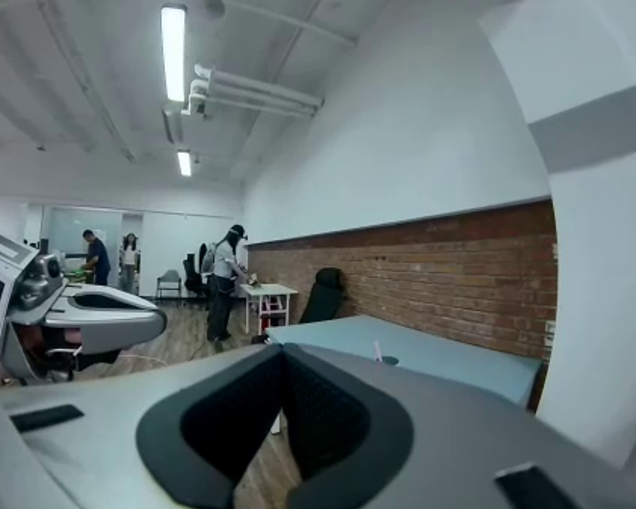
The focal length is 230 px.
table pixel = x=438, y=363
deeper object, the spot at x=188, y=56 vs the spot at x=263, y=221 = spot at x=263, y=221
